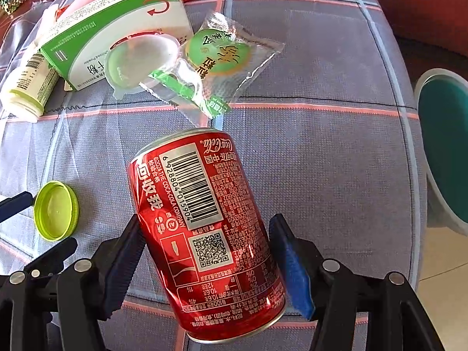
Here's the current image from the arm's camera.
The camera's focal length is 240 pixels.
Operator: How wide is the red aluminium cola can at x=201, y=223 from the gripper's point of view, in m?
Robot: 0.05 m.
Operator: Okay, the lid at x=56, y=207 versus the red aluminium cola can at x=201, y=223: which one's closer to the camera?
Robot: The red aluminium cola can.
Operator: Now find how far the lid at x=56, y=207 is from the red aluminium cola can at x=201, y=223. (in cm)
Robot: 17 cm.
